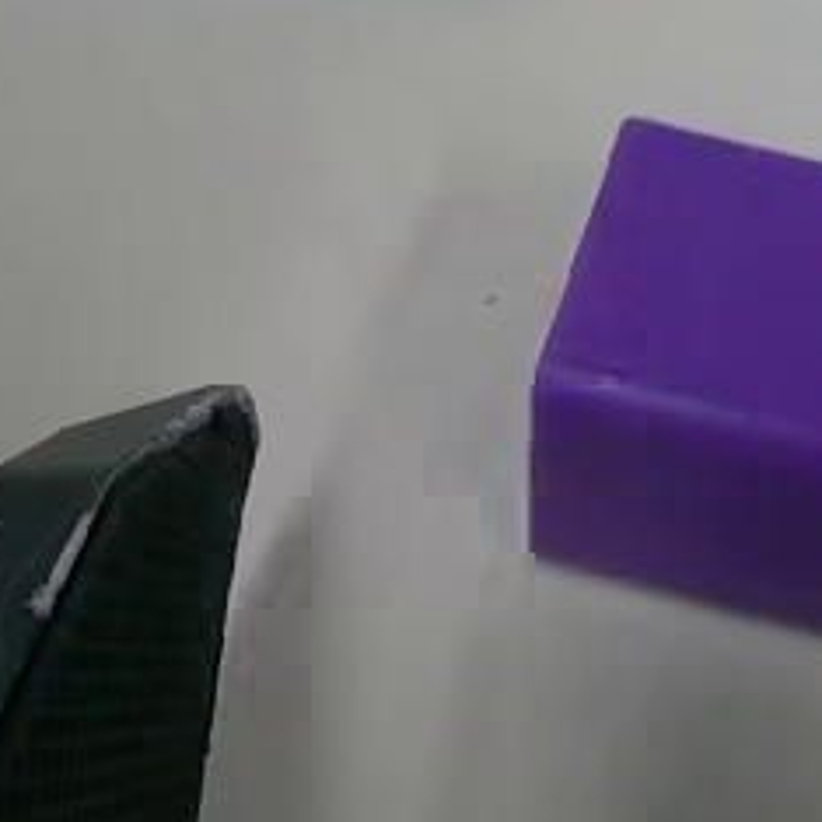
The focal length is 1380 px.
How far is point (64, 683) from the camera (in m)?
0.066
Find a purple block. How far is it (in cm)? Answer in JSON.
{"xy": [750, 372], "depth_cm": 9.8}
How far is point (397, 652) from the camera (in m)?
0.112
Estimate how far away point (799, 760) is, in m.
0.107
